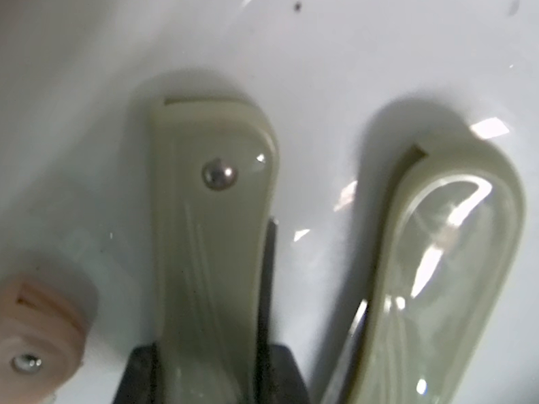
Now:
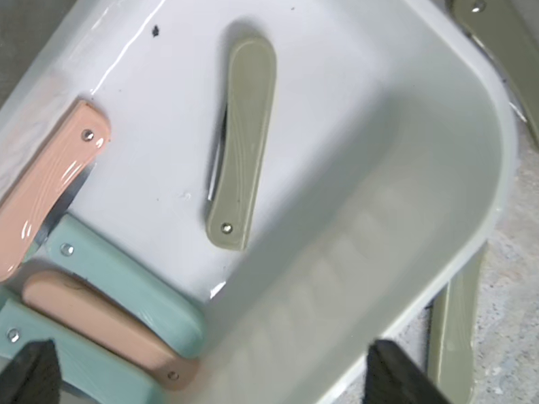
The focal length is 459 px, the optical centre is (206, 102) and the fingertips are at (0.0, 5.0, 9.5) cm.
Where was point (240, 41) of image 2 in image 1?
[421, 163]
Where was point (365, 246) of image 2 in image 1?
out of view
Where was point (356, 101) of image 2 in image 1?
out of view
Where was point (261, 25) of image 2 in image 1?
[483, 104]
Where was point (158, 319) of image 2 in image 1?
out of view
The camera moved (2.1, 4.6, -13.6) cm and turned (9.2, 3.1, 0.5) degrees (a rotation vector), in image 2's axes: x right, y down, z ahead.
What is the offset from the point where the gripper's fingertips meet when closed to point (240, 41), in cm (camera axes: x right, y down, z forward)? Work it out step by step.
Same point in image 1: (421, 163)
Lens distortion: small
With the camera's turn undone = (421, 163) rotated by (-9.2, -3.1, -0.5) degrees = (399, 236)
Shift in y = 236 − 41 = 195 px
Pixels from centre = 236 − 102 = 134 px
Depth = (focal length × move down − pixels from centre × move ahead) ÷ shift = (459 × 4.6 − 134 × (-13.6)) ÷ 195 = (2111.4 − (-1822.4)) ÷ 195 = 3933.8 ÷ 195 = 20.2 cm
Right of the camera ≈ 1.5 cm
Down from the camera ≈ -2.5 cm
From the fingertips = (right, down, depth) − fingertips = (1.5, -2.5, 20.2) − (0.0, 5.0, 9.5) = (1.5, -7.5, 10.7) cm
Between the fingers? no
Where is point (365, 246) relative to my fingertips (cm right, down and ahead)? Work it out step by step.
Same point in image 1: out of view, so can't triangulate
Depth by eye ≈ 22.1 cm
Right of the camera ≈ 7.7 cm
Down from the camera ≈ 6.5 cm
From the fingertips = (right, down, depth) − fingertips = (7.7, 6.5, 22.1) − (0.0, 5.0, 9.5) = (7.7, 1.5, 12.6) cm
Between the fingers? no
